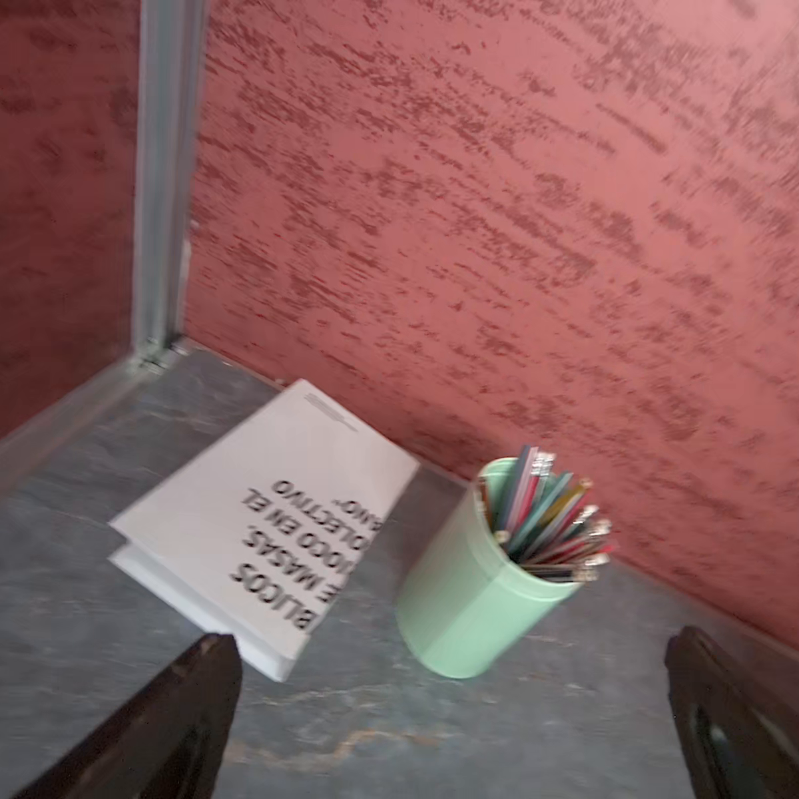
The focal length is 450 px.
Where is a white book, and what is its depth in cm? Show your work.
Pixel: (267, 527)
Endpoints: (191, 460), (350, 574)
Size in pixels = √((350 − 191)² + (574 − 460)²) = 196 px
True size ≈ 15.6 cm
Distance = focal length × true size ÷ size in pixels = 450 × 15.6 ÷ 196 = 35.8 cm
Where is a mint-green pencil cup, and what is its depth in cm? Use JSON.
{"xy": [475, 608], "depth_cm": 32.7}
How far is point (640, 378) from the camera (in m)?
0.466
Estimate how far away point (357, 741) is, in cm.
32.7
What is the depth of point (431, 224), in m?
0.422
